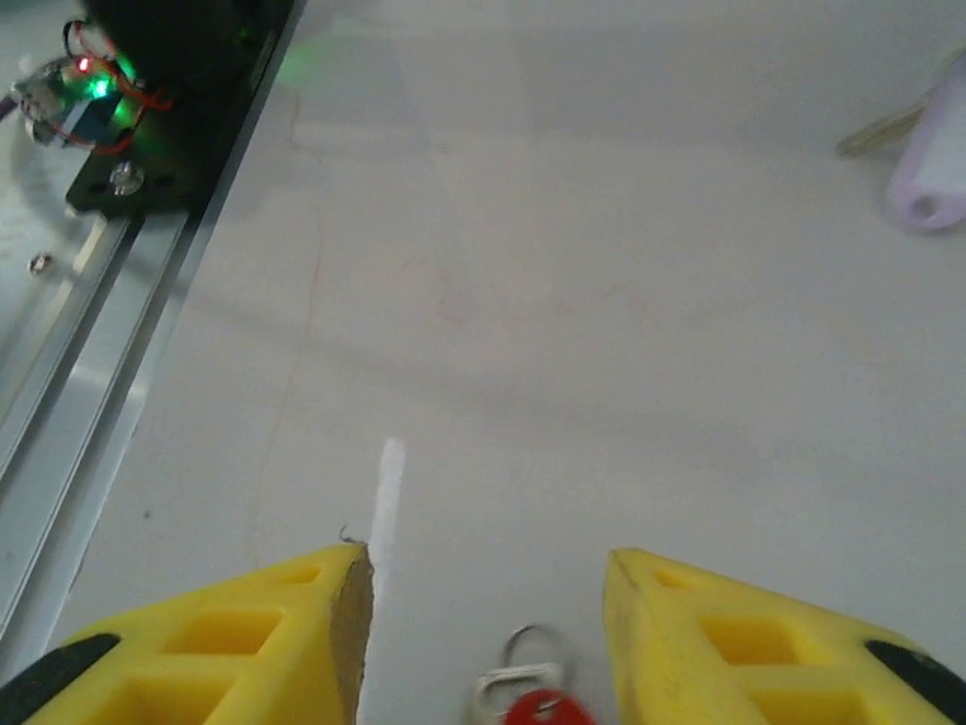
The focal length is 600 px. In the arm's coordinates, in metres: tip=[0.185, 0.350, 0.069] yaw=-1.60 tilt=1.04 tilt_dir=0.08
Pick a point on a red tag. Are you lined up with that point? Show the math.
Red tag: at (535, 703)
Spot straight below the gripper: (528, 628)
Gap right in the picture ≈ 0.001 m
Gap up in the picture ≈ -0.016 m
Picture right, in the arm's axes = (cos(yaw), sin(yaw)) = (cos(-1.60), sin(-1.60)) = (-0.029, -1.000)
Picture up, in the arm's axes = (-sin(yaw), cos(yaw)) = (1.000, -0.029)
Move = gap right · picture right + gap up · picture up = 0.001 · (-0.029, -1.000) + (-0.016) · (1.000, -0.029) = (-0.016, -0.001) m
Target = tip + move = (0.185, 0.350) + (-0.016, -0.001) = (0.169, 0.349) m
Distance to move = √((-0.016)² + (-0.001)²) = 0.016 m
Lined up (within 0.02 m)? 0.016 < 0.02, so yes
